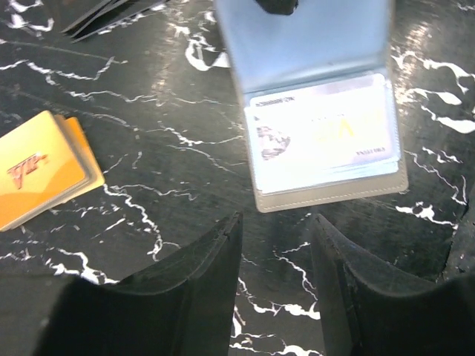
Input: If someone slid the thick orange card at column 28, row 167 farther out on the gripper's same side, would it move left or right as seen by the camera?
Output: Left
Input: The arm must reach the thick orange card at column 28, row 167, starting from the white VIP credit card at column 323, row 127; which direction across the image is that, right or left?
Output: Left
